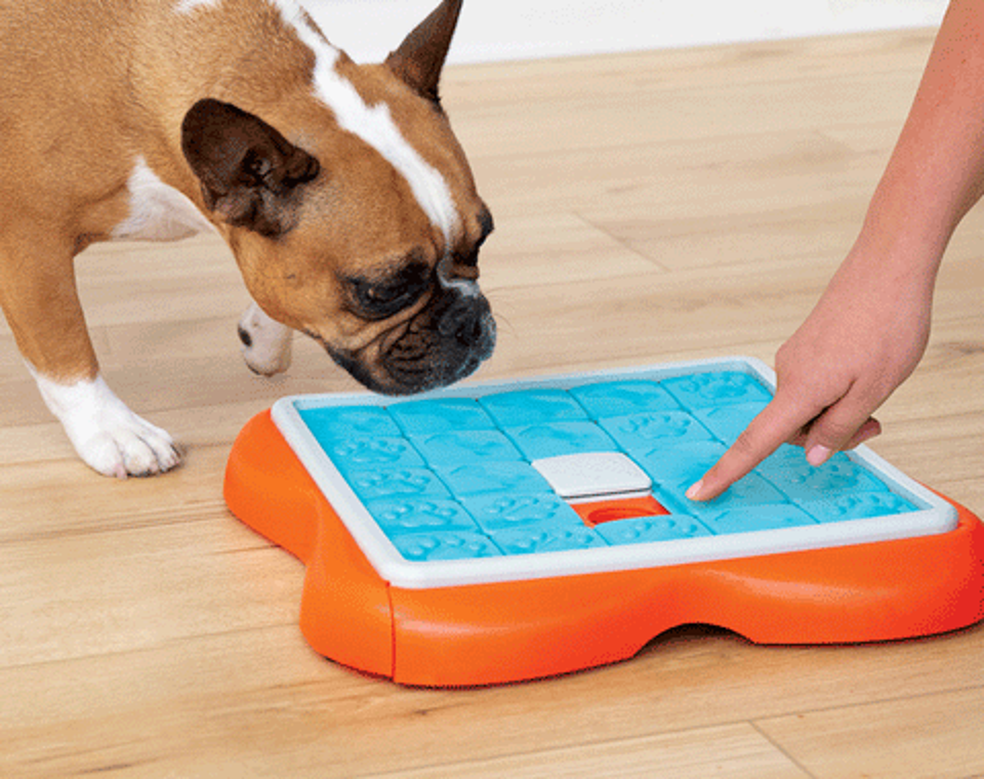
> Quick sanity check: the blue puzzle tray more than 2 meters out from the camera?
no
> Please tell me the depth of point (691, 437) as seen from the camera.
0.983 meters
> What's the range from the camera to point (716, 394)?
1.026 meters
